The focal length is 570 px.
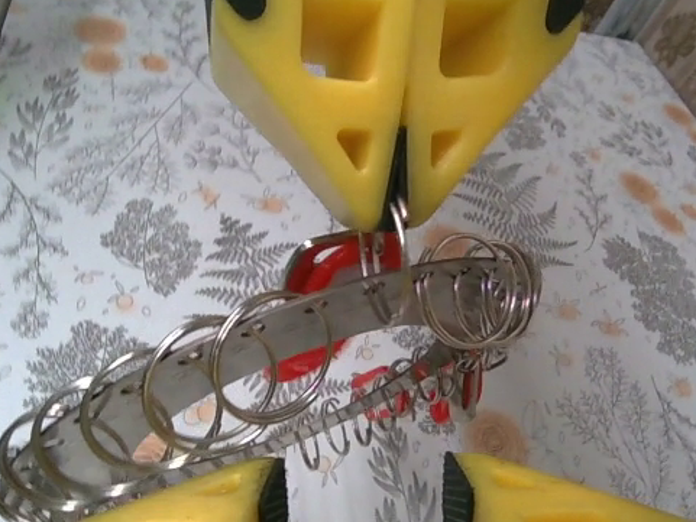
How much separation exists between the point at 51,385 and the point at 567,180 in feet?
1.422

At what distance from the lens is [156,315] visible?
322 mm

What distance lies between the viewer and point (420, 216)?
8.9cm

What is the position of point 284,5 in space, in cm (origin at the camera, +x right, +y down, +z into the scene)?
(-0.8, -3.2, 7.0)

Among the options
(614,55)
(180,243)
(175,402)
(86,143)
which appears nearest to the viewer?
(175,402)

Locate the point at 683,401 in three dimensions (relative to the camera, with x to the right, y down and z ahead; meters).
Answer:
(0.234, 0.098, 0.384)

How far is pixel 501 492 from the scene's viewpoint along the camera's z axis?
0.074 metres

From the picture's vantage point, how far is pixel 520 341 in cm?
37.9

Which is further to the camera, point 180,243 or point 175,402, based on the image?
point 180,243

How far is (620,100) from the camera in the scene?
2.042ft

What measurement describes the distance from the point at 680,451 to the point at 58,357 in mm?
379

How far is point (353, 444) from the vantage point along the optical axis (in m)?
0.307

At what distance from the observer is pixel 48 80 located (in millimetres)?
413

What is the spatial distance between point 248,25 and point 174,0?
1.678 feet

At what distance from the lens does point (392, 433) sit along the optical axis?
0.316 m

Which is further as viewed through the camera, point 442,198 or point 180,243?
point 180,243

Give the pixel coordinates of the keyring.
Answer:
(252, 354)

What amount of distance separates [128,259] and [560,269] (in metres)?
0.310
